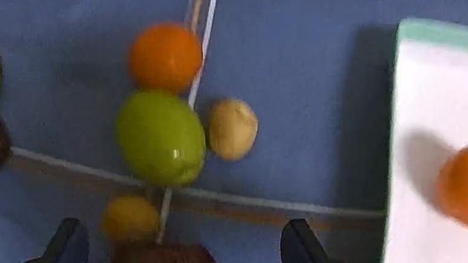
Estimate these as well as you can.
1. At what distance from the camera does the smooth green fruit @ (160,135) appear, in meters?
0.153 m
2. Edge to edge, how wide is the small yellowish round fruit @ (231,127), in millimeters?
22 mm
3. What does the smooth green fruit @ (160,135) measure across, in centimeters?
3.8 cm
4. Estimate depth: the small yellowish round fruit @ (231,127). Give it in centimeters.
16.2 cm
